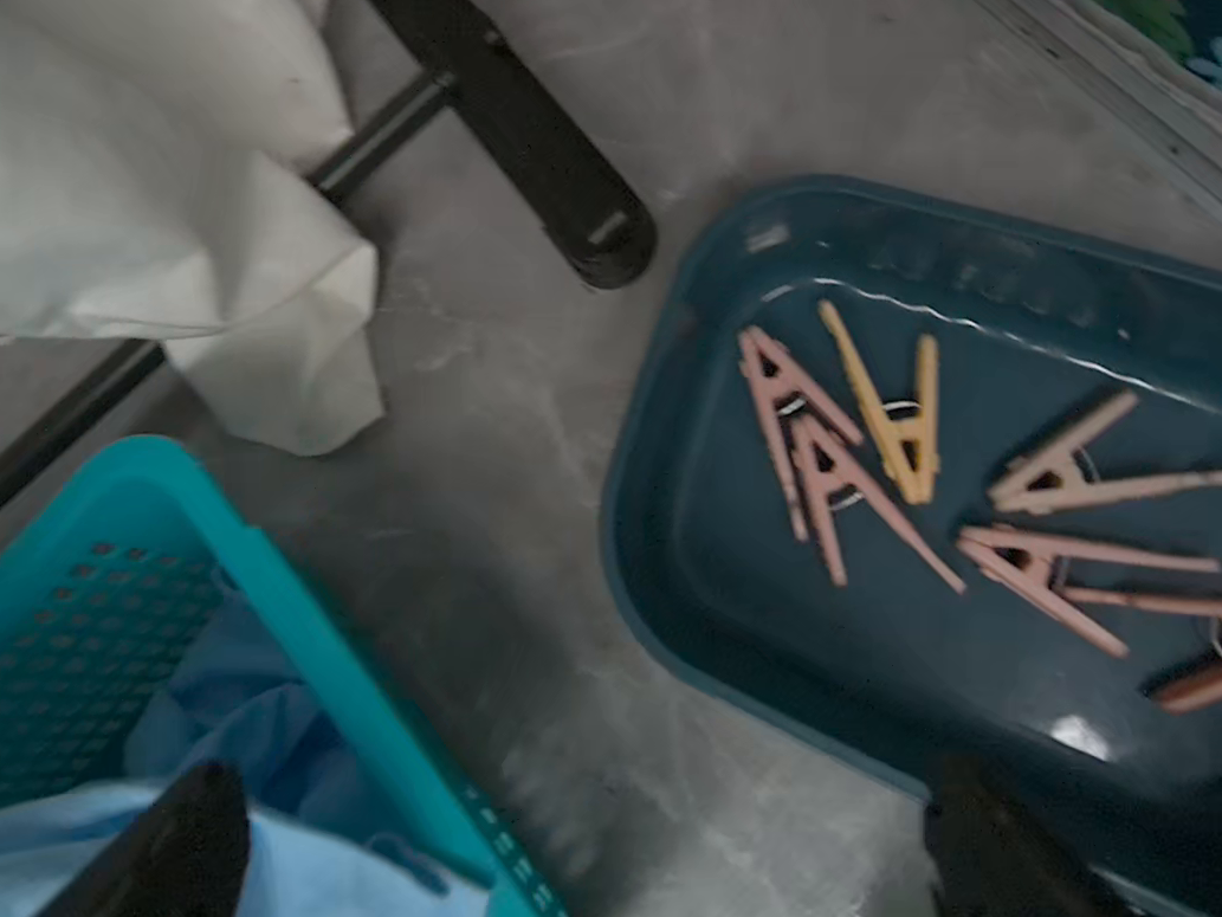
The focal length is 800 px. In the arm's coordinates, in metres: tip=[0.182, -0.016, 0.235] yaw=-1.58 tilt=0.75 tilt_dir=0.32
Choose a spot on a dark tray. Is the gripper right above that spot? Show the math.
Dark tray: pixel (988, 237)
Spot straight below the gripper: (735, 638)
Offset right in the image ≈ 0.093 m
Offset up in the image ≈ 0.128 m
Image right, in the arm's axes = (cos(yaw), sin(yaw)) = (cos(-1.58), sin(-1.58)) = (-0.009, -1.000)
Image up, in the arm's axes = (-sin(yaw), cos(yaw)) = (1.000, -0.009)
Move = offset right · image right + offset up · image up = 0.093 · (-0.009, -1.000) + 0.128 · (1.000, -0.009) = (0.127, -0.094) m
New position = tip + move = (0.182, -0.016) + (0.127, -0.094) = (0.309, -0.110) m
Length of the move = √(0.127² + (-0.094)²) = 0.158 m
Lined up (within 0.02 m)? 0.158 ≥ 0.02, so no
